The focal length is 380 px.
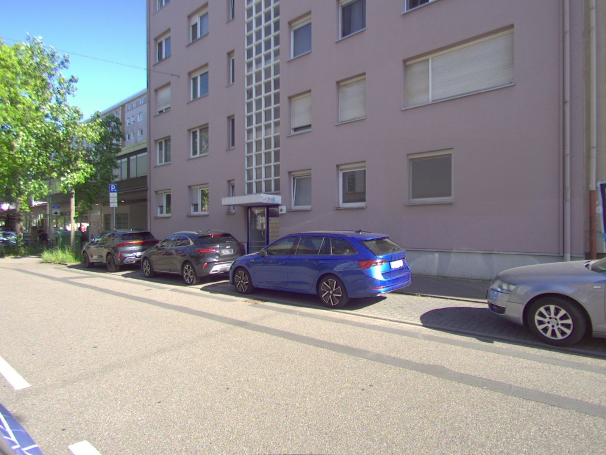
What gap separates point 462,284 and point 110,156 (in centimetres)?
1986

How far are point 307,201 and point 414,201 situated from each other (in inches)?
163

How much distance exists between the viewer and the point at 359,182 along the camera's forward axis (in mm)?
14665

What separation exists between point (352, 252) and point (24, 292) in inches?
334

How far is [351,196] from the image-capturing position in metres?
14.2

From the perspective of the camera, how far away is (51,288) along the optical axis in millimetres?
10289

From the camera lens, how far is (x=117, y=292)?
374 inches

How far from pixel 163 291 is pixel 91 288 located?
2168 mm

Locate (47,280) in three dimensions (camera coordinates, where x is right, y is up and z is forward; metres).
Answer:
(-8.18, -1.66, 12.02)

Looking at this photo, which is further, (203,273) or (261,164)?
(261,164)

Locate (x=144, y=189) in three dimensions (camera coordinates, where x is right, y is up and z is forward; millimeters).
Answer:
(-10934, 2553, 25930)

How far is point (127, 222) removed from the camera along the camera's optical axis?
2947 cm

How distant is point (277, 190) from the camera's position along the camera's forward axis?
48.6 feet

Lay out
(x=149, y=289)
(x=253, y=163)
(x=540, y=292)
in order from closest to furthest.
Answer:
1. (x=540, y=292)
2. (x=149, y=289)
3. (x=253, y=163)

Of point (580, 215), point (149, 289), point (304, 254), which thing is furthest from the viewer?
point (149, 289)

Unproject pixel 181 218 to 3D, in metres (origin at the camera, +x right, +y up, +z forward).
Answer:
(-6.12, 0.42, 19.01)

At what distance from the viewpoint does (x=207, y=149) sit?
18.0 metres

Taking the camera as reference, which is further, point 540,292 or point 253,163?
point 253,163

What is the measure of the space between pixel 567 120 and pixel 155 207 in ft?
61.9

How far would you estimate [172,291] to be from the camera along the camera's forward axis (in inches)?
391

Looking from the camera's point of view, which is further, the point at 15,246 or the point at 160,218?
the point at 15,246

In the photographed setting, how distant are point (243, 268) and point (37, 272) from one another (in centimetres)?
1081

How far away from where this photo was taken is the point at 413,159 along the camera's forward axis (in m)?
11.1
